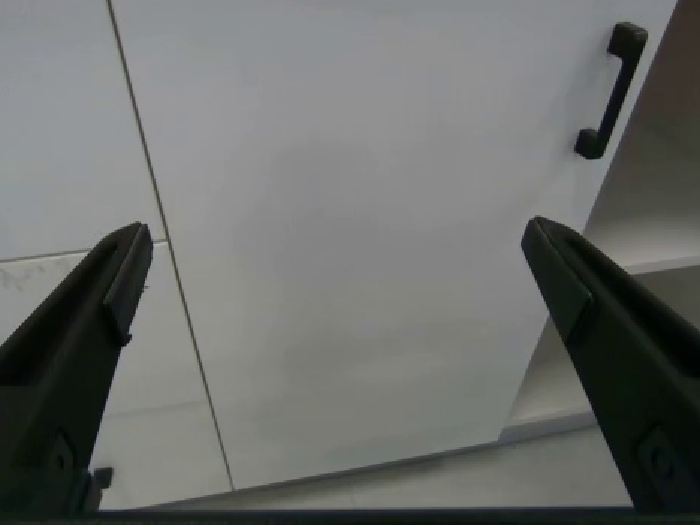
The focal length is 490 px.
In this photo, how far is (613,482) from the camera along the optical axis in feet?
2.681

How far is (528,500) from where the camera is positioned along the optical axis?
0.774 metres

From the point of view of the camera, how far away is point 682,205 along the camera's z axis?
68.4 cm

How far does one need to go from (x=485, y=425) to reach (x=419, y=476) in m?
0.174

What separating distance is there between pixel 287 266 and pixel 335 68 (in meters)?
0.175

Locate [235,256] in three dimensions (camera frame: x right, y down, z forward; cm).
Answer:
(-9.9, -0.5, 41.4)

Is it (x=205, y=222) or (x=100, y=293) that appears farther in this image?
(x=205, y=222)

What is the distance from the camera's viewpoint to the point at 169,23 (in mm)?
294

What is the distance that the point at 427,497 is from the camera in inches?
30.06

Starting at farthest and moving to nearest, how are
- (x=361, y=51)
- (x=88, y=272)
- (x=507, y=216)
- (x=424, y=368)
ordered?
1. (x=424, y=368)
2. (x=507, y=216)
3. (x=361, y=51)
4. (x=88, y=272)

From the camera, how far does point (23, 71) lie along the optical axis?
0.959 ft

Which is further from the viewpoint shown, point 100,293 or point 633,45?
point 633,45

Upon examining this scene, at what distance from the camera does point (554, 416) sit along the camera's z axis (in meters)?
0.756

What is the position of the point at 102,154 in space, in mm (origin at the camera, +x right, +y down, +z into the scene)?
(-177, -77, 334)

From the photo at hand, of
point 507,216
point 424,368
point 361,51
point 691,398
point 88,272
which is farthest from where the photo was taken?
point 424,368

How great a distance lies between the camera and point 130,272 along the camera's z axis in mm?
109

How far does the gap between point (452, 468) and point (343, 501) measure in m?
0.190

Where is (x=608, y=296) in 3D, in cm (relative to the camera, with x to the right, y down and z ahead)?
(5.2, 0.7, 10.3)

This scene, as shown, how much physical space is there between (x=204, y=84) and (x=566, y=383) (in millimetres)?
709

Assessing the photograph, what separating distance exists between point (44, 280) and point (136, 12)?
0.232 meters

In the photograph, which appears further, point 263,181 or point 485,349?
point 485,349

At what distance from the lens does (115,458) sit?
1.803ft

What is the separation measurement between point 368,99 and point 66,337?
0.310 m
